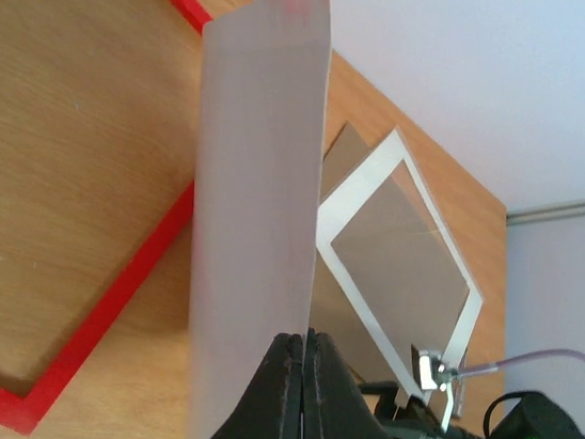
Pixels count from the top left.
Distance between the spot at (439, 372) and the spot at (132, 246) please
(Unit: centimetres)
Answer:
33.2
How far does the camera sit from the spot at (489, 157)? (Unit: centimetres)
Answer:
83.8
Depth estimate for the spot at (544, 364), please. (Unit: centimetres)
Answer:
83.6
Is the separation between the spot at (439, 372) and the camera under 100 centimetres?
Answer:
yes
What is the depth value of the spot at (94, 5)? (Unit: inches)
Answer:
16.5
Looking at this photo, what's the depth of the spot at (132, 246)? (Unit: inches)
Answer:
16.1
